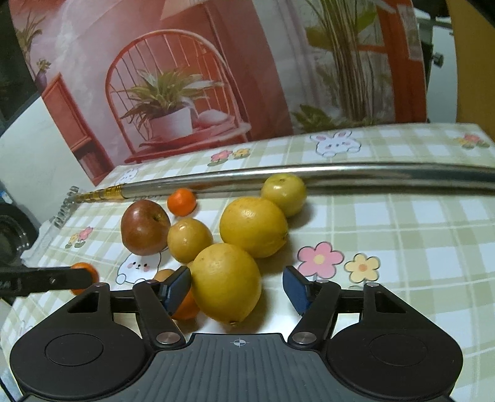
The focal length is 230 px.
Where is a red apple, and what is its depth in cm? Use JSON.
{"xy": [145, 224], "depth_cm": 24.0}
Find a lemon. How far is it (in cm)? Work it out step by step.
Pixel: (253, 224)
Opposite edges: (224, 209), (286, 241)
Span in pixels = sqrt((286 - 224)^2 + (241 - 209)^2) = 70 px
Real span ≈ 6.1 cm
Distance = focal length * real span / span in pixels = 230 * 6.1 / 70 = 20.0 cm
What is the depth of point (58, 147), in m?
1.029
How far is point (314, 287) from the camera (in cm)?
10.0
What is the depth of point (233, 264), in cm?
15.0
